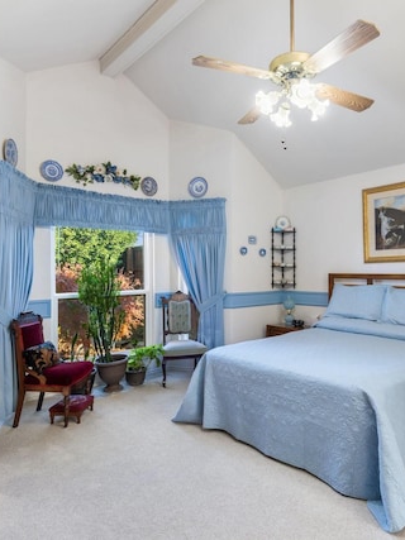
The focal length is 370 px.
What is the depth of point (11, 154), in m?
3.453
